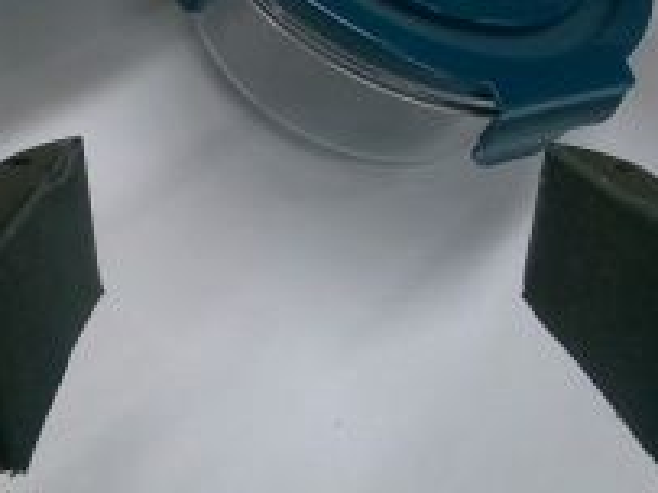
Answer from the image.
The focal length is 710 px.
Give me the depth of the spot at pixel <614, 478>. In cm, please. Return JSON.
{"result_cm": 22.3}
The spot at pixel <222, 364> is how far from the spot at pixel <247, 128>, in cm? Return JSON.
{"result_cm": 8.0}
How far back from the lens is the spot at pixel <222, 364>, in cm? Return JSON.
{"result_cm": 19.0}
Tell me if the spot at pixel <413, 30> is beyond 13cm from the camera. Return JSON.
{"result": true}
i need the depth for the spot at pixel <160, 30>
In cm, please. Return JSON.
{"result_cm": 23.0}
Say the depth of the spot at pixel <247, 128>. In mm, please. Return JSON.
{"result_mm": 227}
